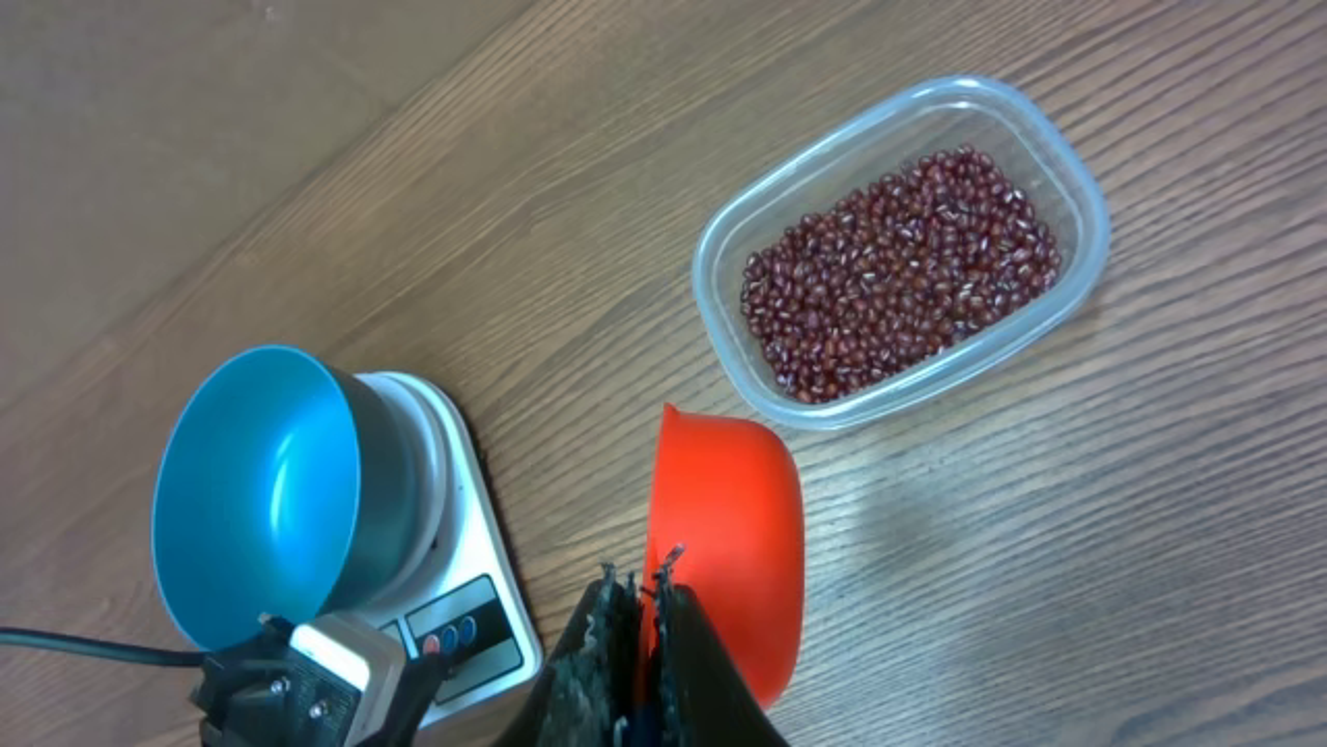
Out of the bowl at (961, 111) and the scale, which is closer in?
The bowl
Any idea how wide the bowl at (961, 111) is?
Around 6.2 in
